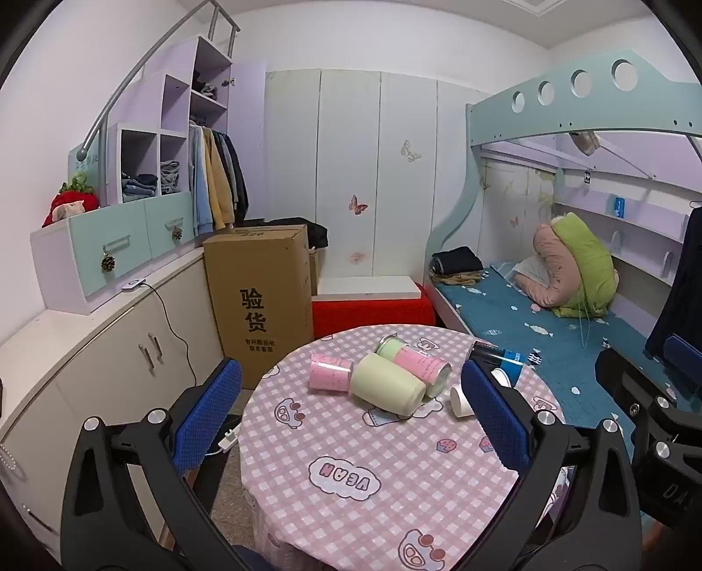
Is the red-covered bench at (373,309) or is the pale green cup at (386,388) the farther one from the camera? the red-covered bench
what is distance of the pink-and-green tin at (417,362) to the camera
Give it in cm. 42.9 cm
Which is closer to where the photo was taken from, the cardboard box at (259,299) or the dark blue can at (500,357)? the dark blue can
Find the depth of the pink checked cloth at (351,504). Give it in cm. 24.7 cm
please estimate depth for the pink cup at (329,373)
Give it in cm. 42.6 cm
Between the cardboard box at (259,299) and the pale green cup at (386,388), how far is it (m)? 0.905 m
